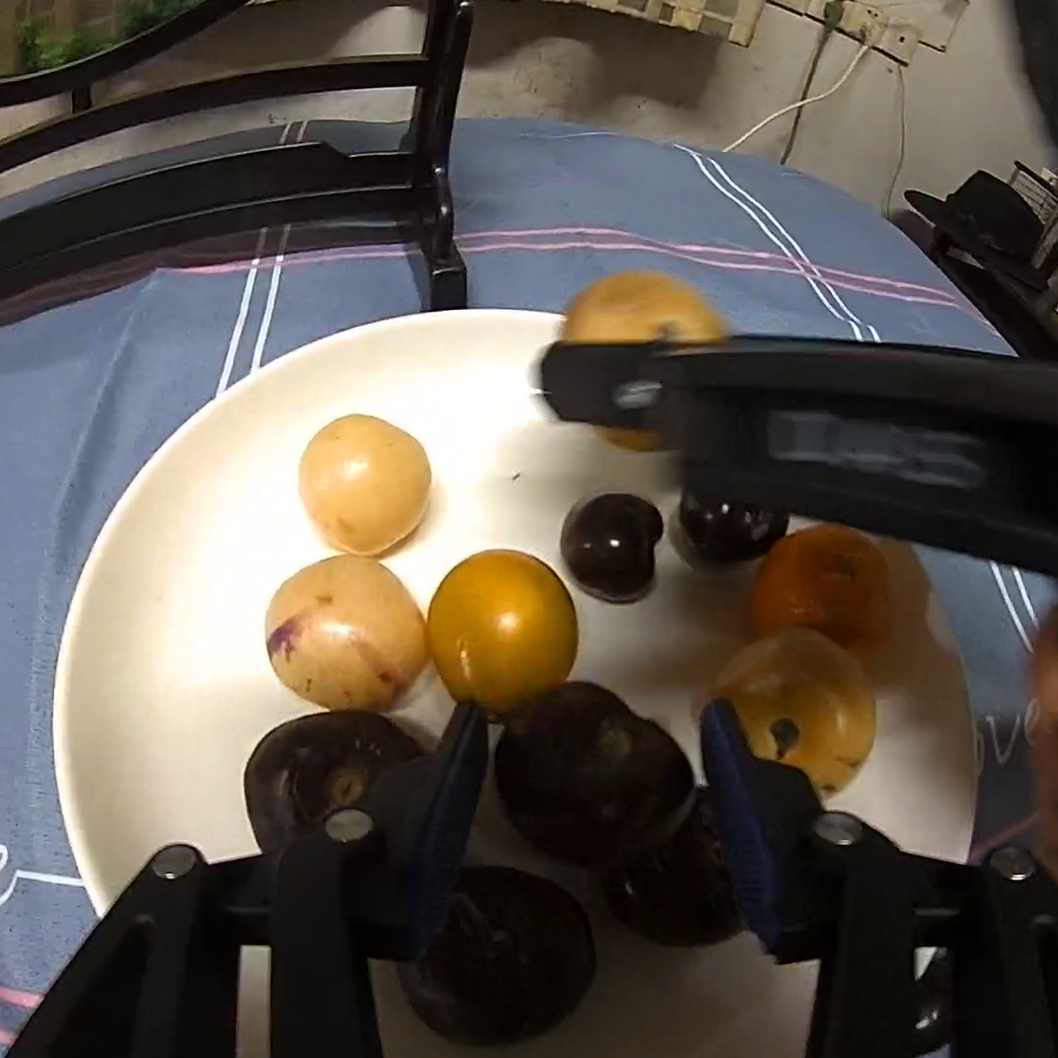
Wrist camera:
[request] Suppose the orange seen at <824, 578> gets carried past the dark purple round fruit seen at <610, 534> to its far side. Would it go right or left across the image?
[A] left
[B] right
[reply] A
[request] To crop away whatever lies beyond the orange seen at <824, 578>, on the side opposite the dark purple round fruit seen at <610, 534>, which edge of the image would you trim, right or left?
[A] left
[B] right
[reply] B
